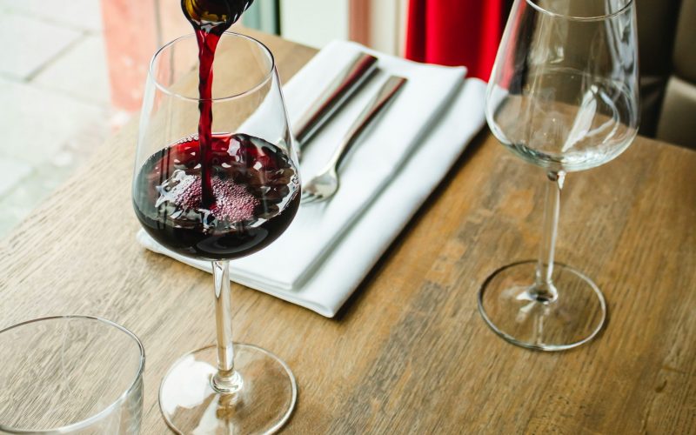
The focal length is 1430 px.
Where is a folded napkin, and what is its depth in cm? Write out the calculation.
Position in the image: (362, 175)
Edges: (273, 295), (445, 68)
Size in pixels = √((445 − 273)² + (295 − 68)²) = 285 px
Real size ≈ 19.3 cm
Depth = focal length × real size / size in pixels = 1430 × 19.3 / 285 = 96.8 cm
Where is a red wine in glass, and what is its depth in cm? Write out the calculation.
Position in the image: (234, 191)
Edges: (133, 204), (297, 188)
Size in pixels = √((297 − 133)² + (204 − 188)²) = 165 px
Real size ≈ 8.8 cm
Depth = focal length × real size / size in pixels = 1430 × 8.8 / 165 = 76.3 cm
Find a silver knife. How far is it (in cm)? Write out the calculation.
Position in the image: (334, 97)
Edges: (296, 139), (371, 56)
Size in pixels = √((371 − 296)² + (139 − 56)²) = 112 px
Real size ≈ 8.1 cm
Depth = focal length × real size / size in pixels = 1430 × 8.1 / 112 = 103.4 cm
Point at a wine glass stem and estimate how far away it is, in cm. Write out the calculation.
Position in the image: (224, 331)
Edges: (221, 262), (226, 391)
Size in pixels = √((226 − 221)² + (391 − 262)²) = 129 px
Real size ≈ 7.3 cm
Depth = focal length × real size / size in pixels = 1430 × 7.3 / 129 = 80.9 cm
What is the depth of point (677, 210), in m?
0.96
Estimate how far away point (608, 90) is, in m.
0.84
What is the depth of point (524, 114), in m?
0.85
